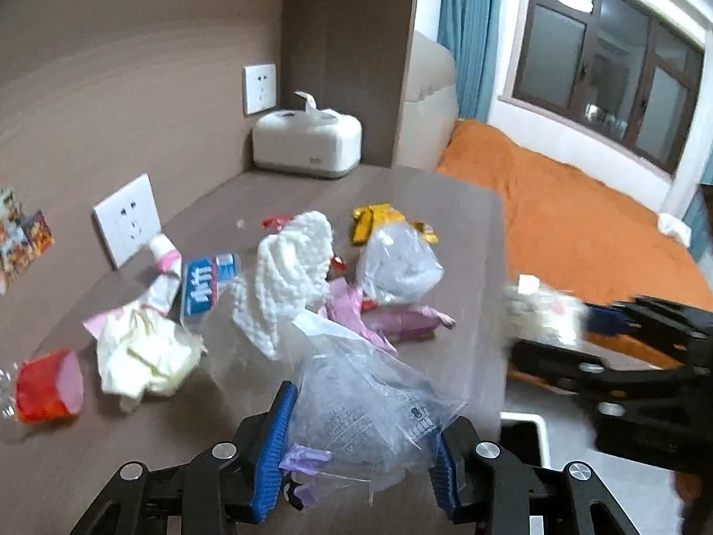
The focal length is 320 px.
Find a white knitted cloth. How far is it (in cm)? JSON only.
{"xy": [294, 257], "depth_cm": 13.1}
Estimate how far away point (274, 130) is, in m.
0.442
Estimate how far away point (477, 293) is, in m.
0.320
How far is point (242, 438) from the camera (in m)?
0.084
